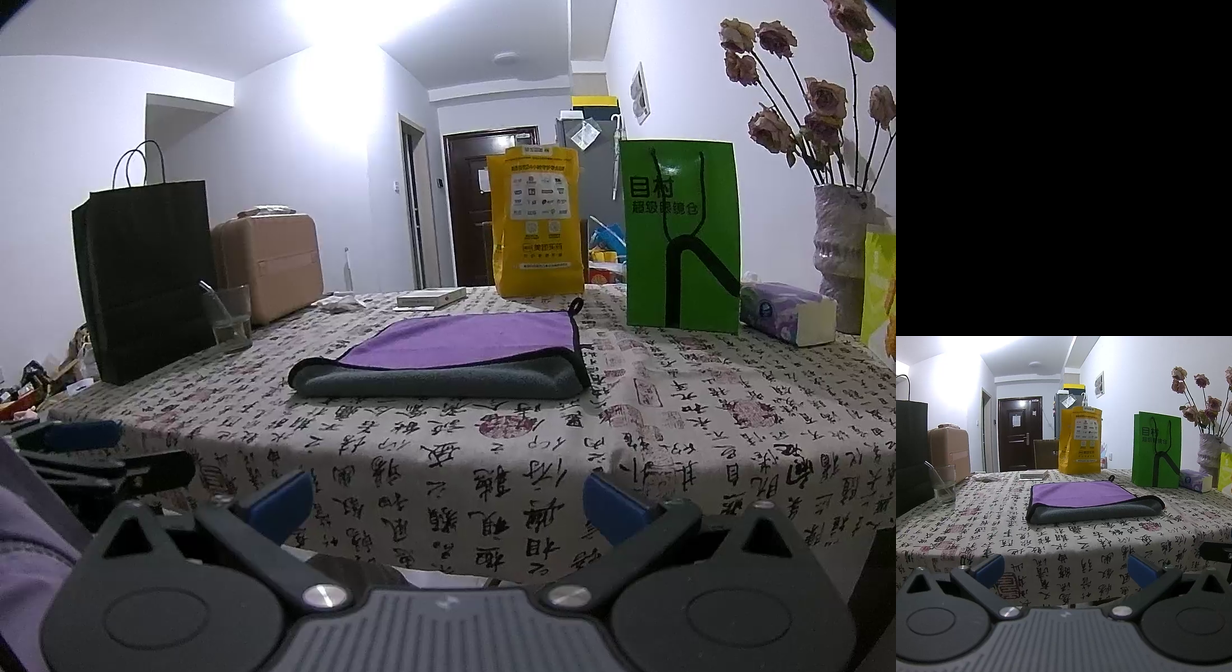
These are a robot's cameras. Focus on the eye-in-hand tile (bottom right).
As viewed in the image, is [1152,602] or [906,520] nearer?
[1152,602]

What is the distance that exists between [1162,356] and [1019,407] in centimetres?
420.4

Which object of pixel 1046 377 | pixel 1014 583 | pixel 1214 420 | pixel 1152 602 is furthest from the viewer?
pixel 1046 377

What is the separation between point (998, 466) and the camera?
469.6 cm

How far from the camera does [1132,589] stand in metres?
0.297

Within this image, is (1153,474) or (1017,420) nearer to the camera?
(1153,474)

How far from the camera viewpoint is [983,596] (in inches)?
2.55

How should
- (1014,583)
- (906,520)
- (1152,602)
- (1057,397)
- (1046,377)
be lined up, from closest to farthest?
(1152,602)
(1014,583)
(906,520)
(1057,397)
(1046,377)

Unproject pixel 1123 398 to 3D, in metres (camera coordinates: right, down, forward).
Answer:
(0.611, -1.098, 1.724)

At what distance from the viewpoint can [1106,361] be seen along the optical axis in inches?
76.47

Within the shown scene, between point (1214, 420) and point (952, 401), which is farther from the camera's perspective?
point (952, 401)

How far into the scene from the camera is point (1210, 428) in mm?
620

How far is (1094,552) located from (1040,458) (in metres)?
1.348

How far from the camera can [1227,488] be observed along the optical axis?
1.850ft

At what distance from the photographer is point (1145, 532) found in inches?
12.31

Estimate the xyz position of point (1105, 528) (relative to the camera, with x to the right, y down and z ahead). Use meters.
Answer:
(0.074, 0.043, 0.337)

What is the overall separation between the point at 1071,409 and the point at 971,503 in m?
0.587

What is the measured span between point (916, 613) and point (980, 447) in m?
3.914

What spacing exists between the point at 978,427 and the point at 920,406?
3.253 metres

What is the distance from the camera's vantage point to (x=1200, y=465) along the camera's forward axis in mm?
724

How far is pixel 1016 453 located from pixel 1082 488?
14.754 ft

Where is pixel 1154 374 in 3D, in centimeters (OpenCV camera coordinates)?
(69.0, -100.7, 112.3)

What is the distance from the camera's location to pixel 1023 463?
4797mm
